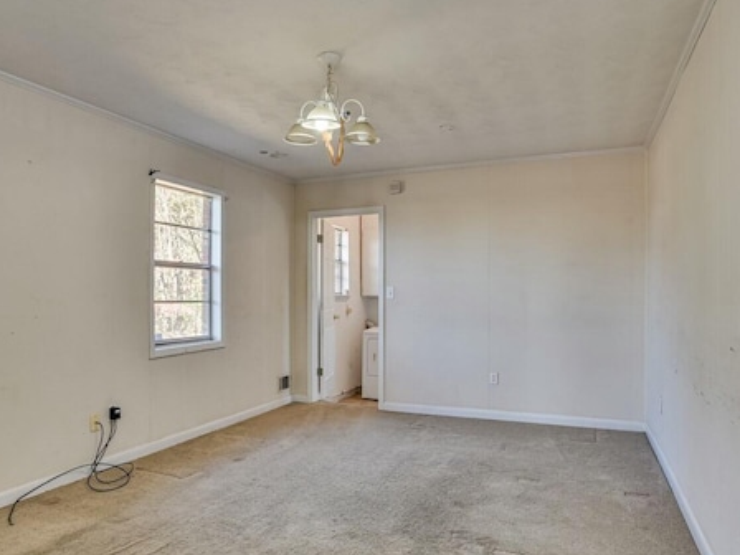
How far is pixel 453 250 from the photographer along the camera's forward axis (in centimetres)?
518

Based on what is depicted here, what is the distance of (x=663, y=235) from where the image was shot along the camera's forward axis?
3682 millimetres

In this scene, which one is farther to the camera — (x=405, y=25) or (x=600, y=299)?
(x=600, y=299)

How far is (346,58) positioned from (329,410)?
11.7 ft

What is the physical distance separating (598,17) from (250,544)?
2908 millimetres

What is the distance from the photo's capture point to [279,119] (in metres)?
3.80

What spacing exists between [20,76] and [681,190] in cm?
373

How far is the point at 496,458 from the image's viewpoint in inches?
152

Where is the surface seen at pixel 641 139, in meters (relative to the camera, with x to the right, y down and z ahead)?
(2.19, -1.11, 4.39)

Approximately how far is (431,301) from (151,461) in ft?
9.32

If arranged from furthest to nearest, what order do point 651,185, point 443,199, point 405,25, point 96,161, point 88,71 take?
point 443,199 > point 651,185 > point 96,161 > point 88,71 > point 405,25

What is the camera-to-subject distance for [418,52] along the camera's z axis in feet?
9.07

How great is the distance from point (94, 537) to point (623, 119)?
13.6 feet

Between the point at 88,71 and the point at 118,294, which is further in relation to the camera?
the point at 118,294

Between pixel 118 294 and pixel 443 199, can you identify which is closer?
pixel 118 294

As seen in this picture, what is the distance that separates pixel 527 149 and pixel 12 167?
381 centimetres

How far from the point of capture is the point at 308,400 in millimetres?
5708

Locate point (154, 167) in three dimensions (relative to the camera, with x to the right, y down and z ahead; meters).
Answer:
(-1.63, -0.83, 4.03)

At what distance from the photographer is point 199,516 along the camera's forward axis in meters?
2.84

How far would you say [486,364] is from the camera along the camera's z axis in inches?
199

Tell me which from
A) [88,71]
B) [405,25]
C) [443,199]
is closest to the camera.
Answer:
[405,25]

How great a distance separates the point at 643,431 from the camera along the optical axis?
4.51 meters

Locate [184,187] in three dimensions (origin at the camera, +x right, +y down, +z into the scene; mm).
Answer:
(-1505, -725, 4328)
